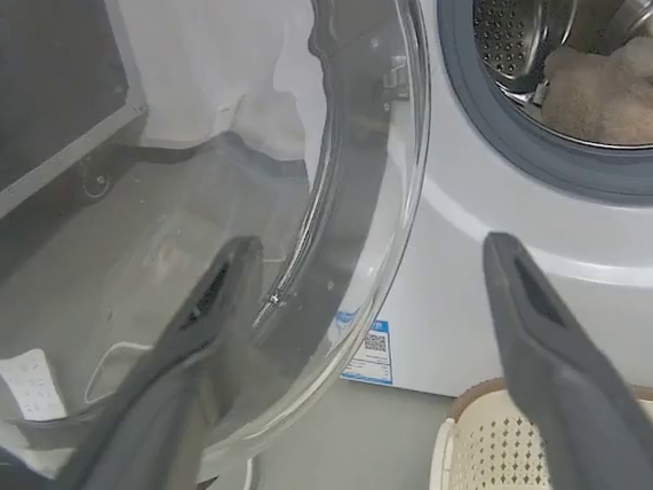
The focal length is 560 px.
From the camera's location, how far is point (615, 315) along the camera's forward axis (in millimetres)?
530

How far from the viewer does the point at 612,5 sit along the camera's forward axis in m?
0.708

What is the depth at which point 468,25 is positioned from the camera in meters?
0.434

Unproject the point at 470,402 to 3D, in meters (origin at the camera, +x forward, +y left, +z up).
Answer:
(0.527, -0.137, -0.150)

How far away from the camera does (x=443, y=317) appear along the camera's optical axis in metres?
0.608

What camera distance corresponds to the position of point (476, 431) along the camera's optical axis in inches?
21.79

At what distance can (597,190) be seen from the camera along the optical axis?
1.585 feet

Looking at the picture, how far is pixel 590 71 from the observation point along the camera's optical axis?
25.35 inches

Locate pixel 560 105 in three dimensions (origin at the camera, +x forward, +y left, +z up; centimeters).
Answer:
(68.1, -29.9, 17.7)

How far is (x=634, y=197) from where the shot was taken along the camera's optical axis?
0.477m

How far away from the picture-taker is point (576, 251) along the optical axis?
0.521 m
